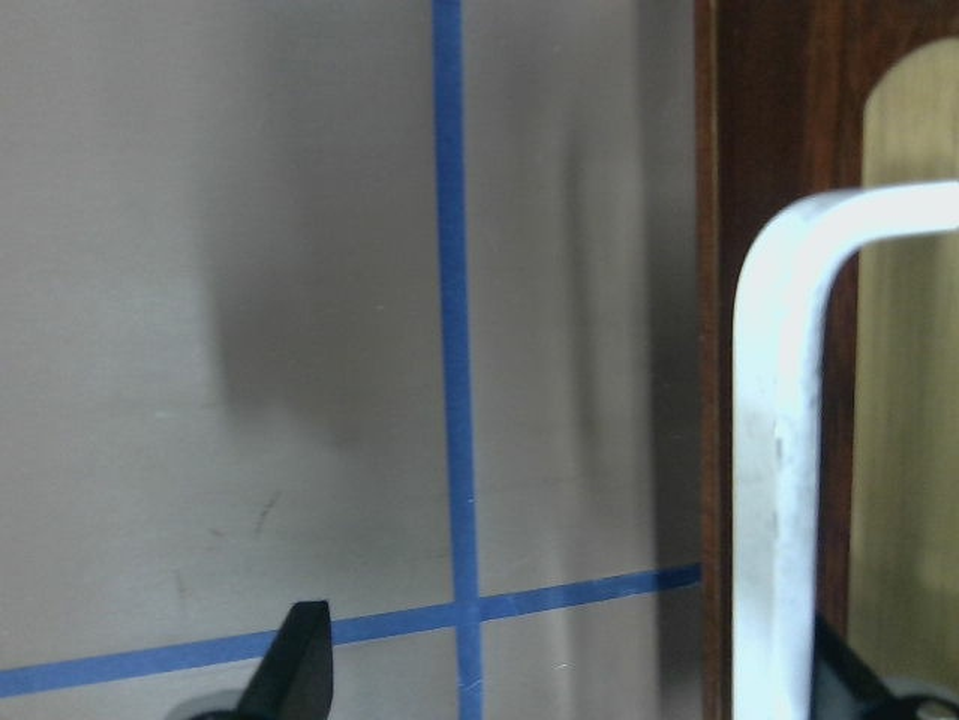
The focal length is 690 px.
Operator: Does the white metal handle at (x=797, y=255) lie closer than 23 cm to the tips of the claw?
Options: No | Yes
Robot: Yes
